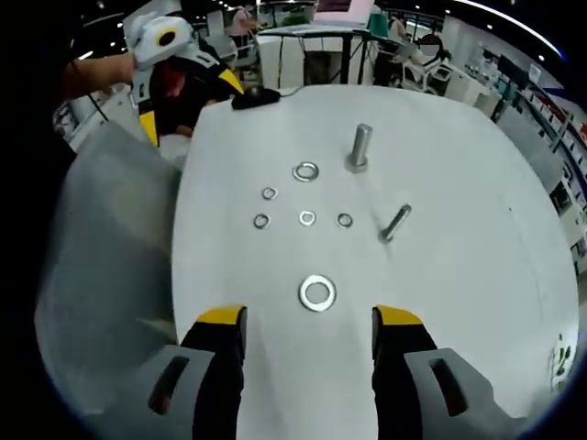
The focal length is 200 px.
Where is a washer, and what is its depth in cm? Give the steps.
Location: (313, 280)
Edge pixels: (302, 283), (332, 303)
Span in pixels = √((332 - 302)² + (303 - 283)²) = 36 px
Real span ≈ 3.5 cm
Depth = focal length × real span / span in pixels = 200 × 3.5 / 36 = 19.4 cm
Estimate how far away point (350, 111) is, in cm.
34.7
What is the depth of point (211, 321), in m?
0.083
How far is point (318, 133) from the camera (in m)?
0.303
